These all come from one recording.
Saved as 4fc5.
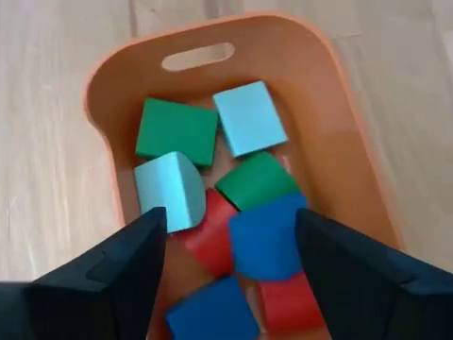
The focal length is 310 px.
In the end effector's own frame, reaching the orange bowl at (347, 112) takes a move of five centimetres to the right, four centimetres up and two centimetres forward.
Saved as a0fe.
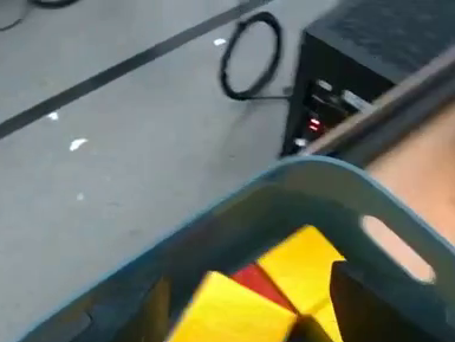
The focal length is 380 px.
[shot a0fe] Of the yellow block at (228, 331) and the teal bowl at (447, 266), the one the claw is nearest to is the yellow block.
